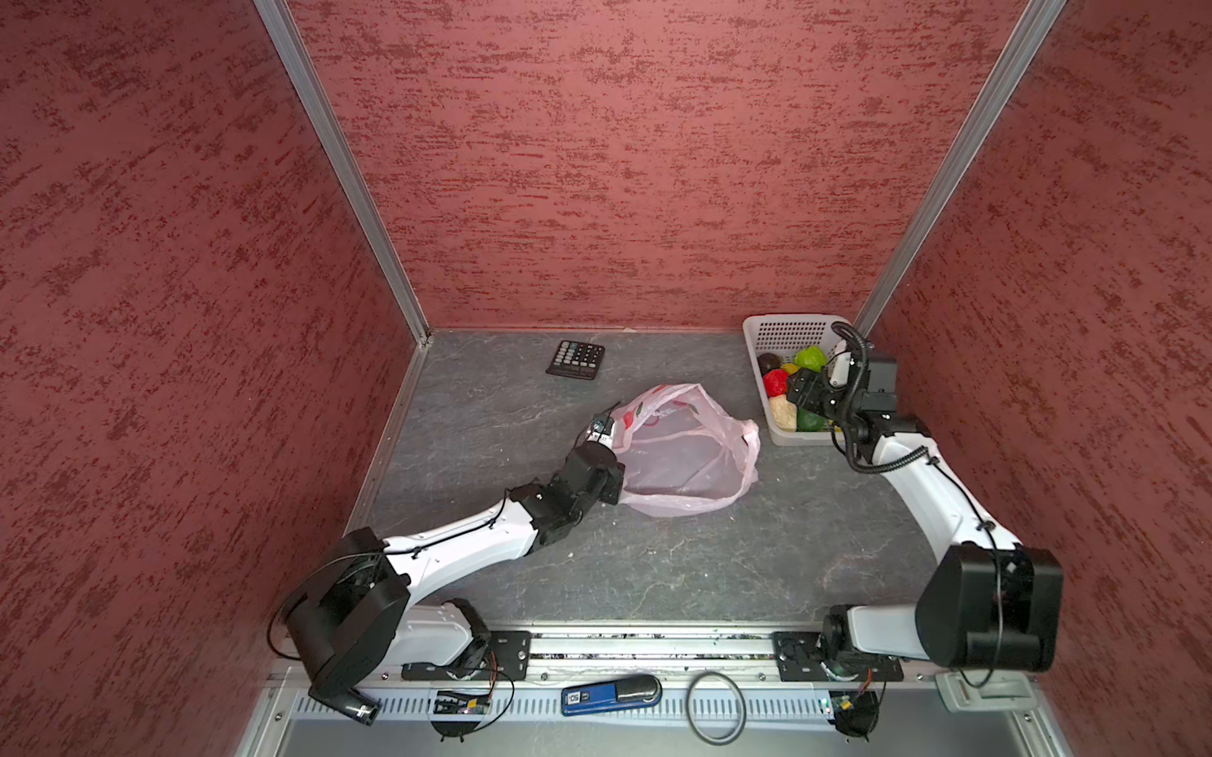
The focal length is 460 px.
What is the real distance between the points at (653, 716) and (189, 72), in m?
1.117
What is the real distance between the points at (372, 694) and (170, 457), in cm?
46.2
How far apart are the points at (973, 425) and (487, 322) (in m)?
1.137
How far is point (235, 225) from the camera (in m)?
0.668
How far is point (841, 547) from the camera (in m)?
0.881
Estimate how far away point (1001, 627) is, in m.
0.407
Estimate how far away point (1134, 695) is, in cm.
60.0
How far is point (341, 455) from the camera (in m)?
0.924
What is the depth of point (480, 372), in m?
1.154
